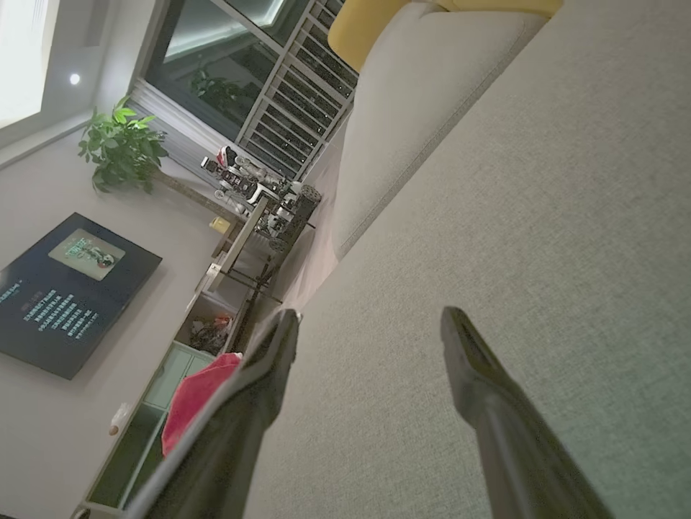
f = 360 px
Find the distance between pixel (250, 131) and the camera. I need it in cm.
It's about 427.7 cm away.

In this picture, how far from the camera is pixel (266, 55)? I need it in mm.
I'd estimate 3843 mm.

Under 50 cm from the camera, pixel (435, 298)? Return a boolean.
True

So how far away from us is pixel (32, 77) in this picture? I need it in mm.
2756 mm.

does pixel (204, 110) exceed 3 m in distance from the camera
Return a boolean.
True

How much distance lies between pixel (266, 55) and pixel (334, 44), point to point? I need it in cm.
That's roughly 143.4 cm.

